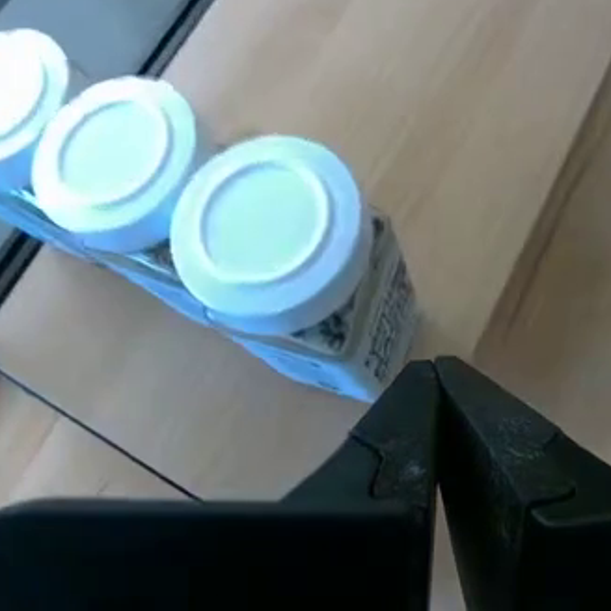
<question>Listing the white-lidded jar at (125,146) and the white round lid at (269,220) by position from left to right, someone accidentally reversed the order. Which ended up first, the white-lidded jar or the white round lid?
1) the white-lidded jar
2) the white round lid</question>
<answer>2) the white round lid</answer>
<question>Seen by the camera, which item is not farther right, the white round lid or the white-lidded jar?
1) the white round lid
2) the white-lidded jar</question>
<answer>2) the white-lidded jar</answer>
